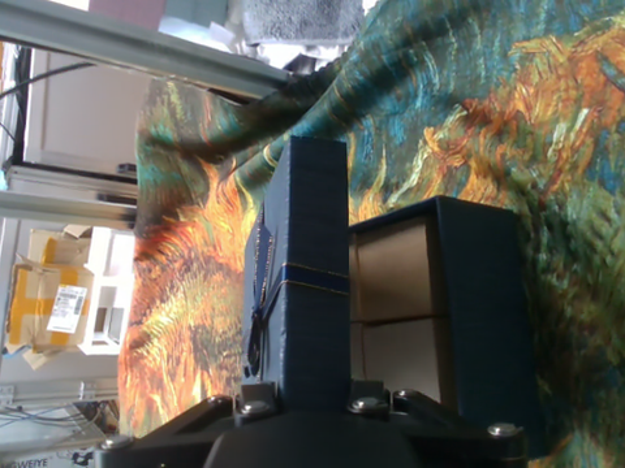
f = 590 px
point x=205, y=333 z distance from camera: 67.3 cm
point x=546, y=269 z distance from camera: 34.5 cm
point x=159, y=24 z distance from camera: 61.8 cm
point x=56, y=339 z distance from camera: 165.1 cm
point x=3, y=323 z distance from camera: 180.1 cm
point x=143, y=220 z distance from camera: 71.4 cm
